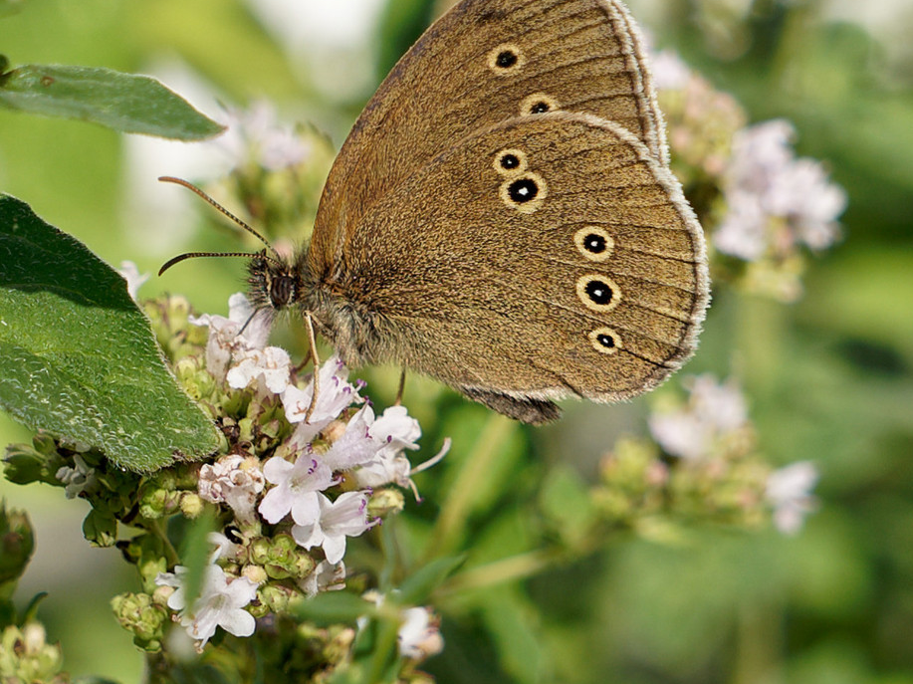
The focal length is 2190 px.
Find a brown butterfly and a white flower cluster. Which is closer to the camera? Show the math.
Brown butterfly: at (507, 209), depth ≈ 12.7 cm
White flower cluster: at (293, 469), depth ≈ 10.1 cm
Compare the depths: 10.1 < 12.7
Closer to the camera: white flower cluster
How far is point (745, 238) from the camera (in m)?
0.139
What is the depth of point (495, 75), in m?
0.124
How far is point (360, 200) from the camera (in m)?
0.128
